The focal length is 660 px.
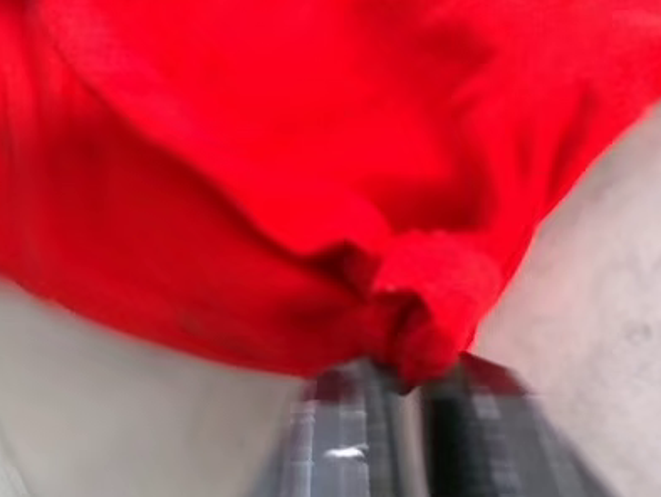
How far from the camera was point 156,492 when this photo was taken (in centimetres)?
12.0

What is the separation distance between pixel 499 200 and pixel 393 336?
0.042 metres

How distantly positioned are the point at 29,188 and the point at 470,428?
0.110 metres

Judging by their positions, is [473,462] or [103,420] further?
[103,420]

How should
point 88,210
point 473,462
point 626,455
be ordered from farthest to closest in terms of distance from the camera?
point 88,210
point 626,455
point 473,462

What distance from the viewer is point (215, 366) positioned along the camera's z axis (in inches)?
4.94

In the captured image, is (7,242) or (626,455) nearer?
(626,455)

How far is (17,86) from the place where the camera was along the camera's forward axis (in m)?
0.148

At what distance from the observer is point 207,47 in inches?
5.91

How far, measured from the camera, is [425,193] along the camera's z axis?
12.0 centimetres

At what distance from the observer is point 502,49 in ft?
0.423

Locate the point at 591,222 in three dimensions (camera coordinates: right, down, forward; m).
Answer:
(0.050, -0.005, 0.125)

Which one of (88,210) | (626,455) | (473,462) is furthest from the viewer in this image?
(88,210)

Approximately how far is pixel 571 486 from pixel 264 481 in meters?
0.031

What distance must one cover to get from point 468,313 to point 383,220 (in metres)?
0.035

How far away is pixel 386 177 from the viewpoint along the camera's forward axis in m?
0.123

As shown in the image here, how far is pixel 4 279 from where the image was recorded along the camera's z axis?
141 millimetres

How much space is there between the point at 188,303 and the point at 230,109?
4.4cm

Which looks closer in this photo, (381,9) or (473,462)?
(473,462)

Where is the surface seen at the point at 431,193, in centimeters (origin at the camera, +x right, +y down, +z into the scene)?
(1.9, -1.0, 12.0)

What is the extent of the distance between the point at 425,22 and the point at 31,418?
0.114m

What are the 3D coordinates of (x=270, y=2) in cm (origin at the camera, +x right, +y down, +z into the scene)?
(-1.4, -5.6, 15.3)

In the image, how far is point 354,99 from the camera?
137 millimetres
